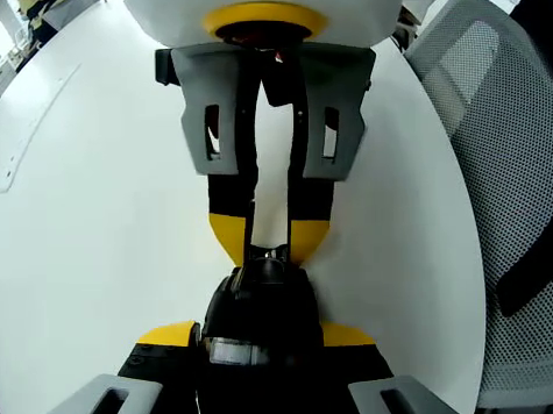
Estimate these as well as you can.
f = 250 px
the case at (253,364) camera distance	7.1 cm
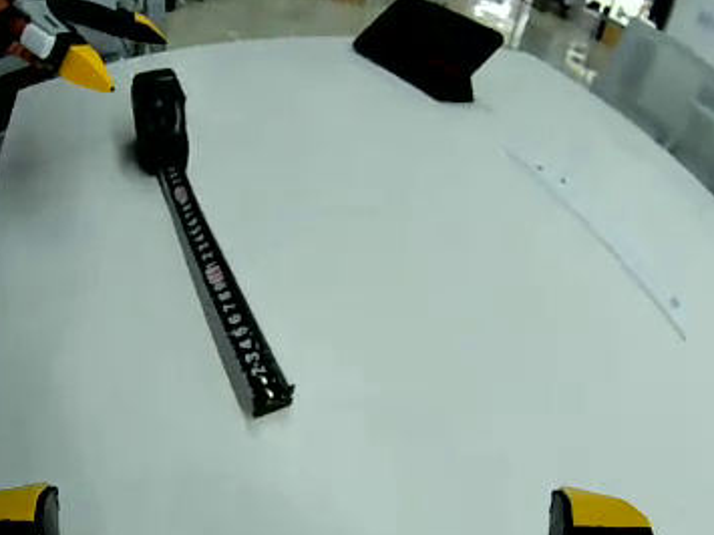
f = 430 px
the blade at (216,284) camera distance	27.5 cm
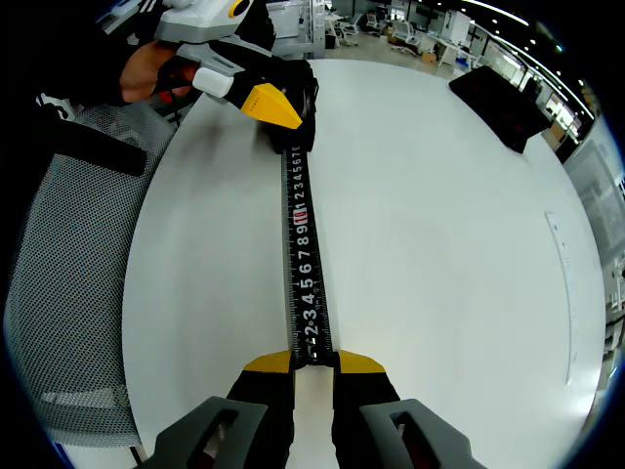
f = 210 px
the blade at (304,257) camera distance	13.0 cm
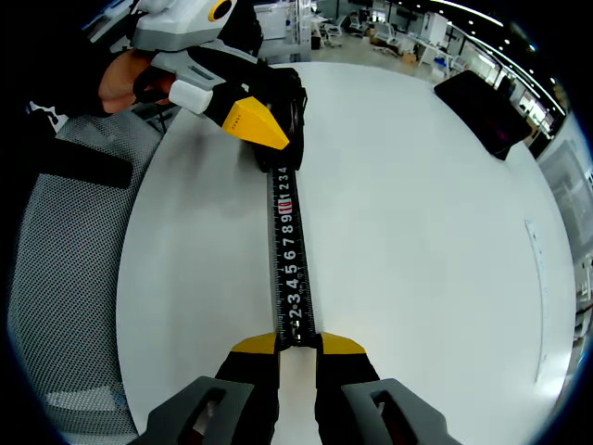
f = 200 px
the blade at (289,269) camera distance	12.3 cm
